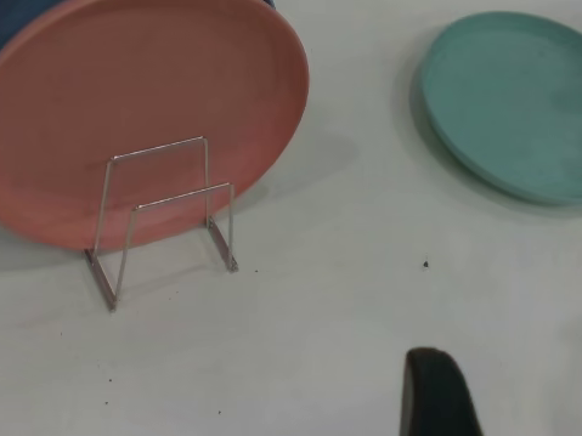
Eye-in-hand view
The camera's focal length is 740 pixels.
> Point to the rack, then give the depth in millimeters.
column 184, row 197, 486 mm
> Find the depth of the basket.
Not in the image
